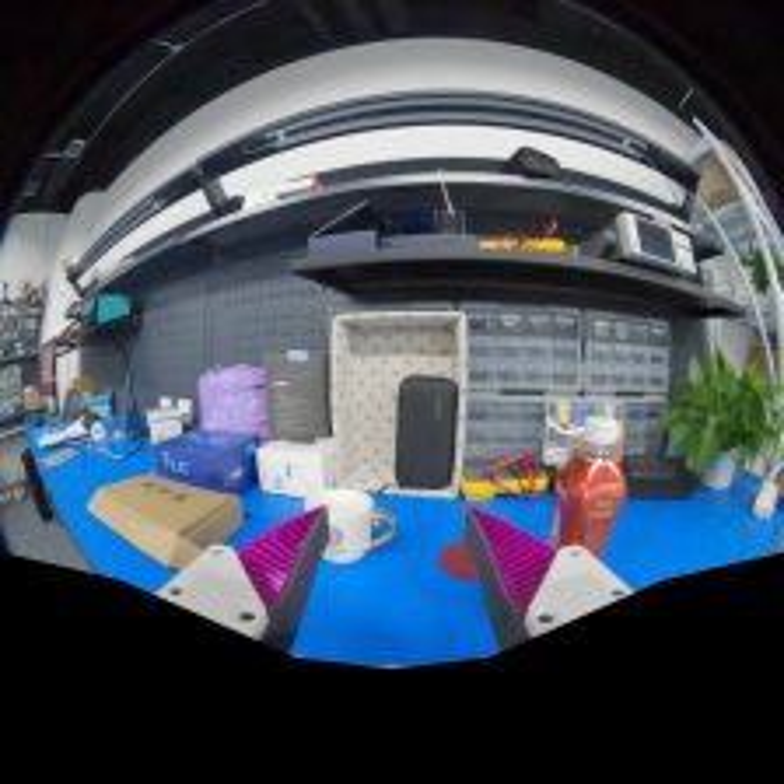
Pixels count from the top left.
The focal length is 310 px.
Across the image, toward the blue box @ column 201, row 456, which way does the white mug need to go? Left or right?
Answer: left
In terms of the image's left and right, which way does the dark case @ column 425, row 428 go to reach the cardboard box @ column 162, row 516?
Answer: left
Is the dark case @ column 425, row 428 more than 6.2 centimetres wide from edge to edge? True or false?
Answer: True.
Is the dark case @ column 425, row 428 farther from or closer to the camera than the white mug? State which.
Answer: farther
